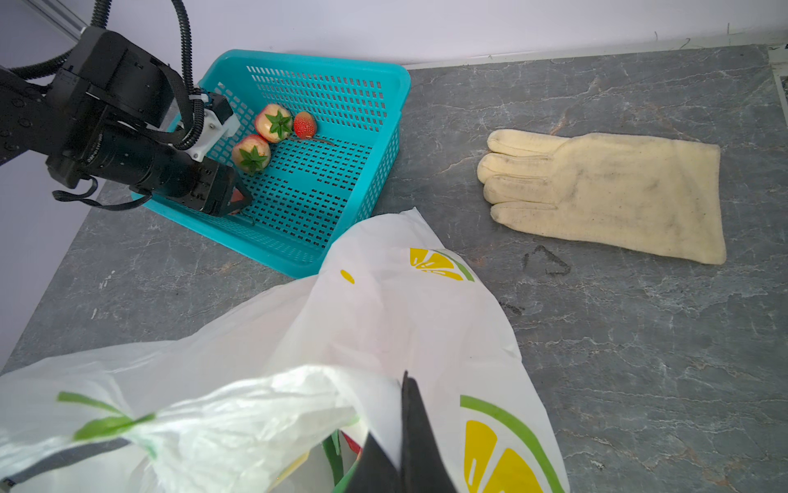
Operator: Give three numbers, x, y, z, in cm: the position of the beige glove relative to the camera, with axes x right, y down, z forward.
Robot: (25.5, -4.9, 31.4)
